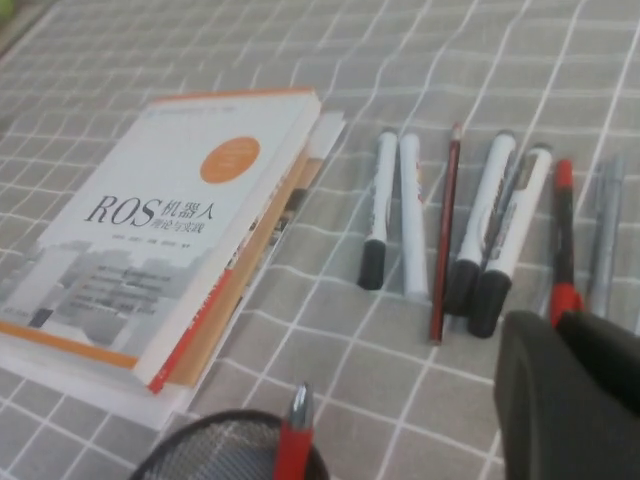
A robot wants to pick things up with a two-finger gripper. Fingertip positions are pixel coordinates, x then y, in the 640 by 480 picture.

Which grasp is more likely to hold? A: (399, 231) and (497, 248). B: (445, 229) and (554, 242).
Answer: B

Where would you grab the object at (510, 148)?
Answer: [[451, 227], [548, 236]]

